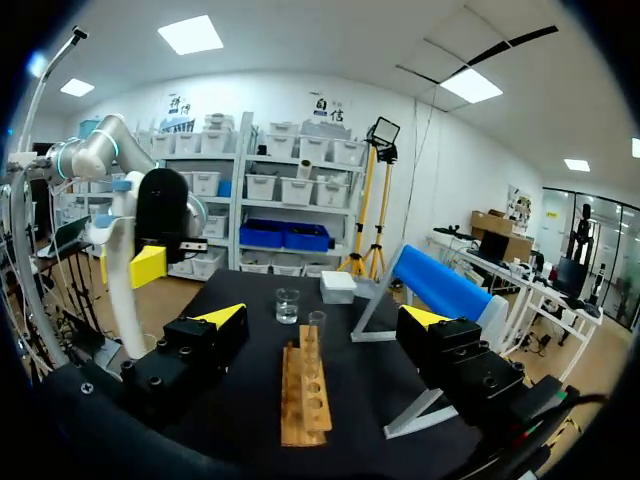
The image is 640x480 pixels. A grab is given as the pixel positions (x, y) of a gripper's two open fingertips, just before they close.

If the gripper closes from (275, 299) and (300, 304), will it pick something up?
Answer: Yes

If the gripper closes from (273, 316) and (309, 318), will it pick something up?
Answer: No

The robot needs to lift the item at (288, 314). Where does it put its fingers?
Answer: [[272, 301], [302, 303]]

